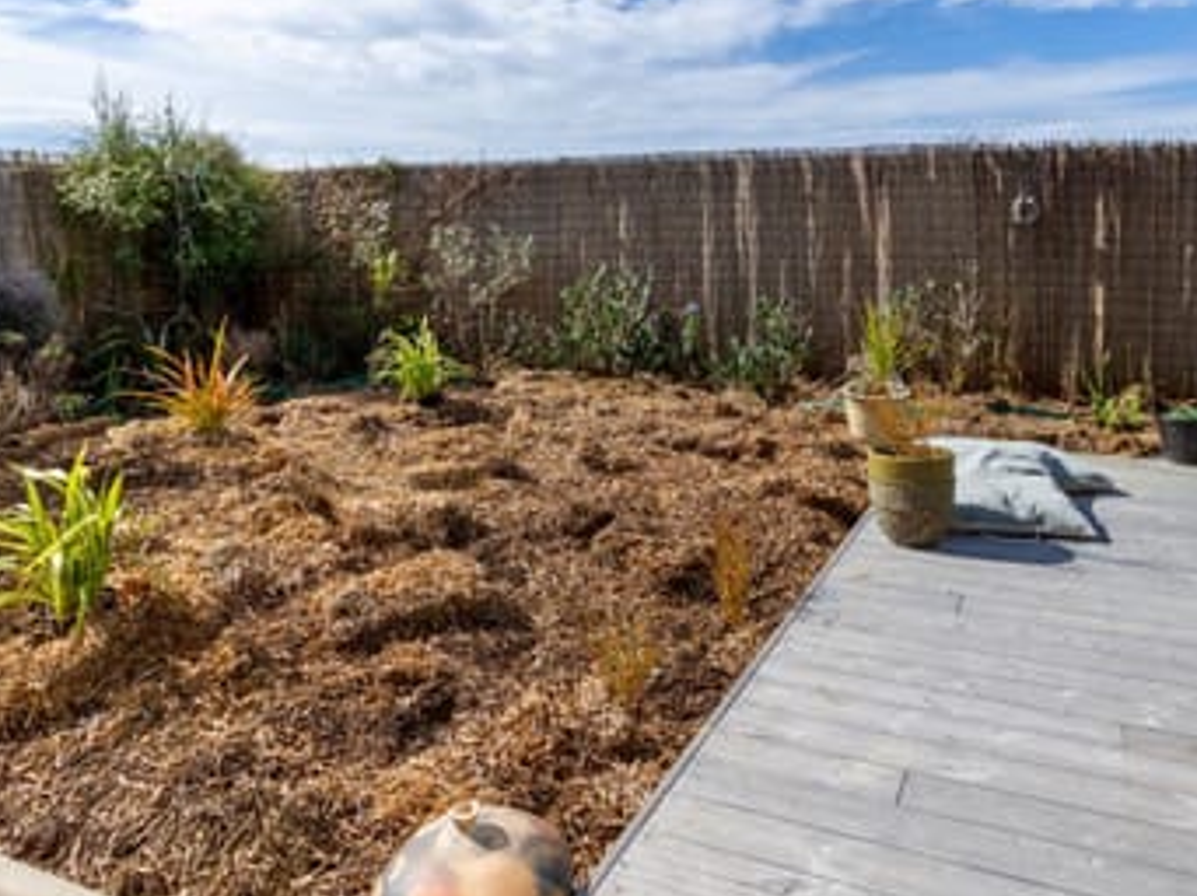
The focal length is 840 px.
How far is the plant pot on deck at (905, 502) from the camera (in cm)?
288.3
